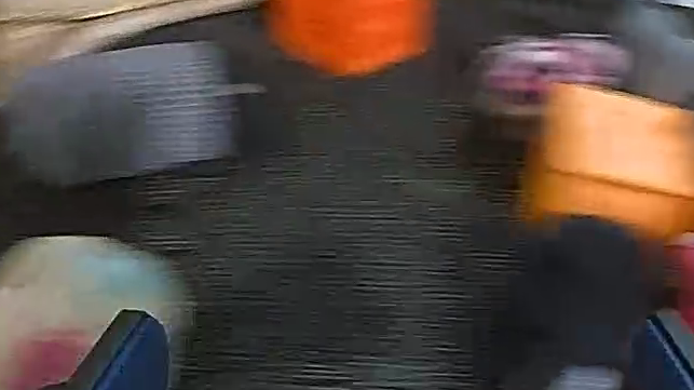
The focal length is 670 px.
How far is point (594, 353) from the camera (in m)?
0.181
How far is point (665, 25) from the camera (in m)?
0.287
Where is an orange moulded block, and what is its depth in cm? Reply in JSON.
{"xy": [348, 11], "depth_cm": 30.9}
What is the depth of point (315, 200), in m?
0.266
